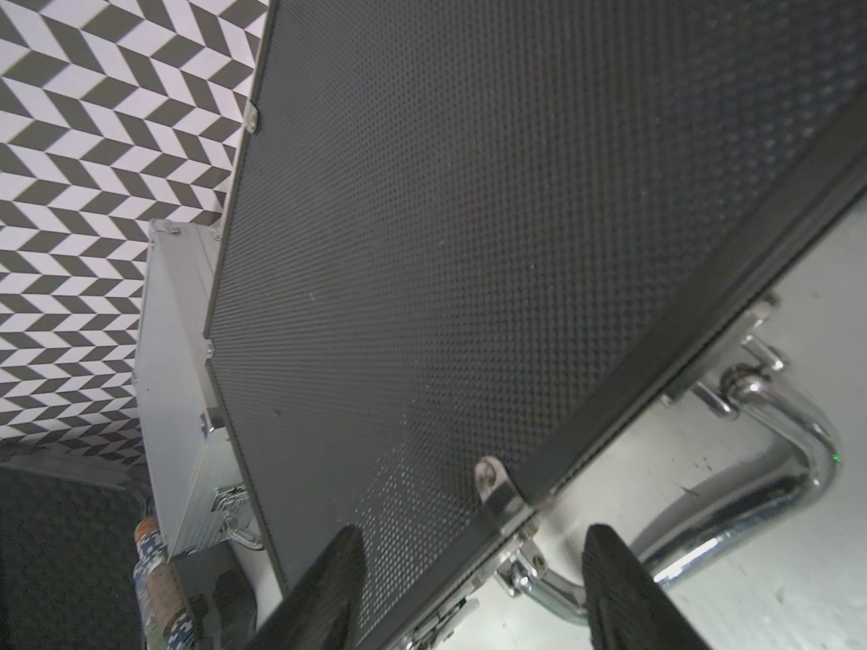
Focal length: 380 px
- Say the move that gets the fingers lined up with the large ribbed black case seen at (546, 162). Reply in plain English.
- Move 2.5 centimetres to the right and 7.8 centimetres up.
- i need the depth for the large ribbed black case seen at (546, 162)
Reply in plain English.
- The camera is 8.7 centimetres from the large ribbed black case seen at (546, 162).
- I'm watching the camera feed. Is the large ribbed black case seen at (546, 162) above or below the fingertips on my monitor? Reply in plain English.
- In the picture, the large ribbed black case seen at (546, 162) is above the fingertips.
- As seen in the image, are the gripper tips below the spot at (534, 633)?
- No.
